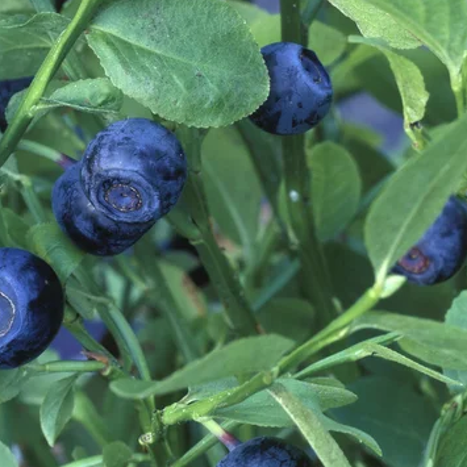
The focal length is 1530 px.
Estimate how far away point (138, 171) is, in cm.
13.0
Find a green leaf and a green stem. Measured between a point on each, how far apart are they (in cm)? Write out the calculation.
Green leaf: at (212, 366), depth ≈ 11.1 cm
Green stem: at (283, 365), depth ≈ 11.9 cm
Offset in the image plane ≈ 0.6 cm
Depth offset = 11.9 − 11.1 = 0.8 cm
Straight-line distance = √(offset in the image plane² + depth offset²) = √(0.6² + 0.8²) = 1.0 cm
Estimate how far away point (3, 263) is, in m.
0.133
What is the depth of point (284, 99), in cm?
14.5
